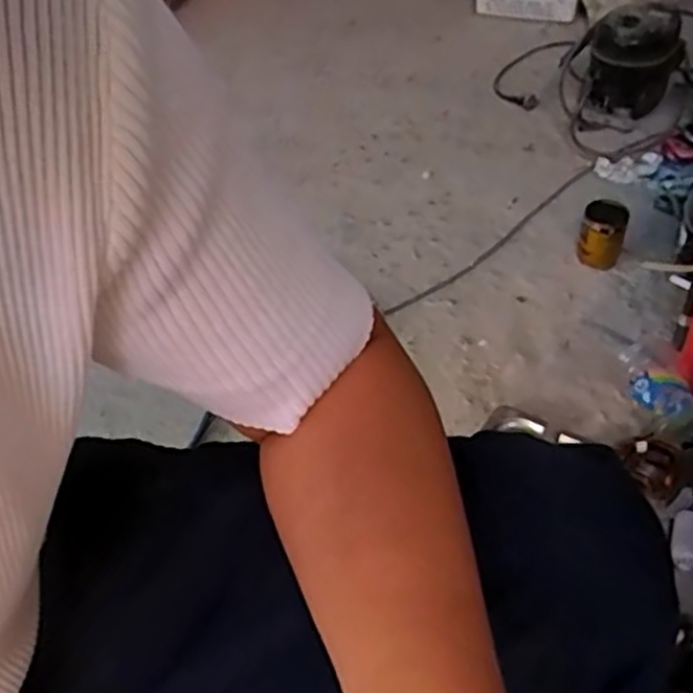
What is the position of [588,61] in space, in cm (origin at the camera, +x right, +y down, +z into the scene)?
(45.8, -53.9, 141.7)

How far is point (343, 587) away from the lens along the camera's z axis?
25.6 cm

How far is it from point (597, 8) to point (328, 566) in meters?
1.736

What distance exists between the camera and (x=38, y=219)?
0.186m

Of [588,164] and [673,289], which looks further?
[588,164]

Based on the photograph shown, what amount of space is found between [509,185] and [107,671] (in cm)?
110.7

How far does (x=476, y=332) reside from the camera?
108.4cm

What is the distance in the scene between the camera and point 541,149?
1429 mm

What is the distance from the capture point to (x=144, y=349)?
24.9 centimetres

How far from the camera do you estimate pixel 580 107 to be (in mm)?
1475

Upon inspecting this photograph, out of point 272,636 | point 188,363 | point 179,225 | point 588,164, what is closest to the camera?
point 179,225

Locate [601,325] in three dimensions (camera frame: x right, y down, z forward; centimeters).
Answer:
(37.3, -3.1, 109.9)

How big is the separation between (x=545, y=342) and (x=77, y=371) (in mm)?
923

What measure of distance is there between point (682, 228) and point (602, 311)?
0.167 meters

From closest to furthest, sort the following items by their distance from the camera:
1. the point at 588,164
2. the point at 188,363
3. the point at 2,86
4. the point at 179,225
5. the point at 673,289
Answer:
the point at 2,86
the point at 179,225
the point at 188,363
the point at 673,289
the point at 588,164

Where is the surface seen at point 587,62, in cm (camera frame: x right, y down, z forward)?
(45.5, -53.6, 141.6)

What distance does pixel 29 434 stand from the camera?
9.21 inches

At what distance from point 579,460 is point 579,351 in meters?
0.718

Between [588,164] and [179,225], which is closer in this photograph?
[179,225]

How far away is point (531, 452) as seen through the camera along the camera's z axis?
0.379 metres

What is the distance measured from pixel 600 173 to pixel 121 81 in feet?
4.218

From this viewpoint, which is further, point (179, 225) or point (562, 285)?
point (562, 285)

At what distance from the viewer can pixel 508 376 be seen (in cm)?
103.2
